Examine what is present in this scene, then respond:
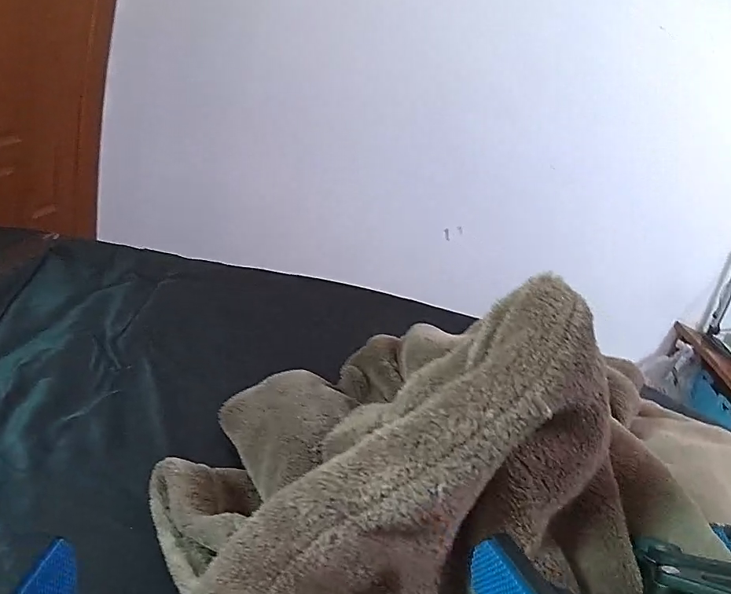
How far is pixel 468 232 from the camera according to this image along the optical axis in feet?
5.52

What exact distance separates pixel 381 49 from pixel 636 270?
3.897ft

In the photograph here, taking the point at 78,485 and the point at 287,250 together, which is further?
the point at 287,250

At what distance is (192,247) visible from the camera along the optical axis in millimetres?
1783

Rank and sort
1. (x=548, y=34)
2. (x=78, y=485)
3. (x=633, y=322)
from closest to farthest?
(x=78, y=485) < (x=548, y=34) < (x=633, y=322)

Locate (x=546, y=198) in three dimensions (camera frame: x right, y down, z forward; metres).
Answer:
(0.642, -0.364, 1.608)

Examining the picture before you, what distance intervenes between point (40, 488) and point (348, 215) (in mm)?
1491

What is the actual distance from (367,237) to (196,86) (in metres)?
0.84

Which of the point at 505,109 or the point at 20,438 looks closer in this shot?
the point at 20,438

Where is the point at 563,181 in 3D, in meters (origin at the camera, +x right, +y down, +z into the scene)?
(0.704, -0.425, 1.580)

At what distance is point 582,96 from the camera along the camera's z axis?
57.80 inches

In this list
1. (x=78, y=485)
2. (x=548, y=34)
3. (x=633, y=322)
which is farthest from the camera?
(x=633, y=322)

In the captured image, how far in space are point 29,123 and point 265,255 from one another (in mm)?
1071

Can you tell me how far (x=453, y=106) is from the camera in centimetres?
154.5

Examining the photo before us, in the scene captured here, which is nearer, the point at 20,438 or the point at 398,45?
the point at 20,438

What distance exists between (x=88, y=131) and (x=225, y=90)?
61.5cm

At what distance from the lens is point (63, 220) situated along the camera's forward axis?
1.78 m

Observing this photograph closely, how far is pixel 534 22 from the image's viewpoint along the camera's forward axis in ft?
4.60

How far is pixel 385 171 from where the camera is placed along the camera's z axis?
5.382 feet

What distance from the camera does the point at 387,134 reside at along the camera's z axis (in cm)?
159.9

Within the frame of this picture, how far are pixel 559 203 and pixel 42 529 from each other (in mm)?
1711

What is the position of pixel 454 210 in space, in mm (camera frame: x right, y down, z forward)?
(315, -305, 1662)

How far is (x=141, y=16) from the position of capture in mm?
1506
